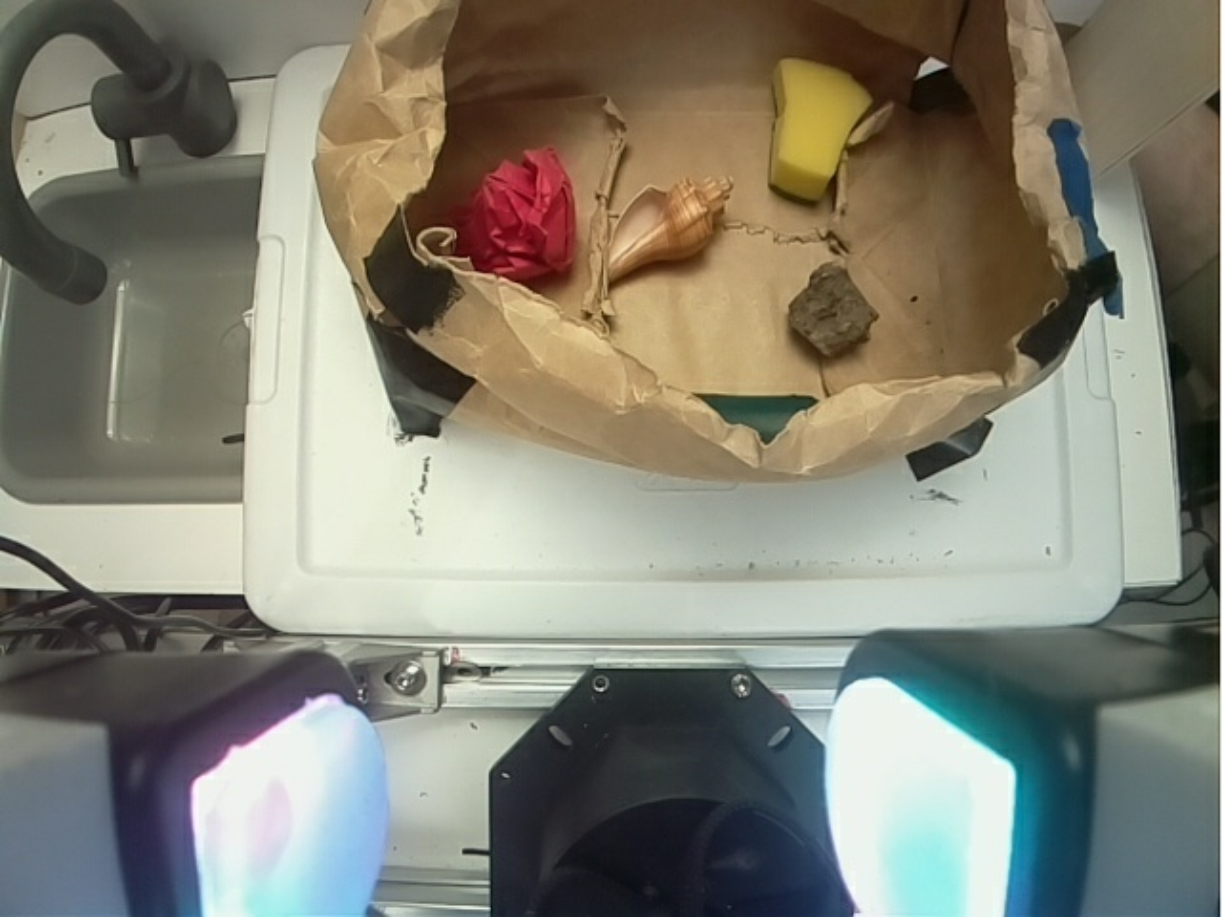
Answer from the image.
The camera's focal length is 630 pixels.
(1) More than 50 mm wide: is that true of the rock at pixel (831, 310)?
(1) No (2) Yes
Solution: (1) No
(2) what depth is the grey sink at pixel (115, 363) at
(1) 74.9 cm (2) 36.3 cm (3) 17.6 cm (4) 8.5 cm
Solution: (2) 36.3 cm
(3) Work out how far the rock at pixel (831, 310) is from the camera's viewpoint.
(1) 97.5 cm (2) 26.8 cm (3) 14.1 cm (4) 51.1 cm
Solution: (2) 26.8 cm
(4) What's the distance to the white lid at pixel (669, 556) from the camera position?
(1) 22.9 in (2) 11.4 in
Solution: (2) 11.4 in
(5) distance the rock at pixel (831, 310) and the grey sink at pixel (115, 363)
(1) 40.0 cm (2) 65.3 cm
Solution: (1) 40.0 cm
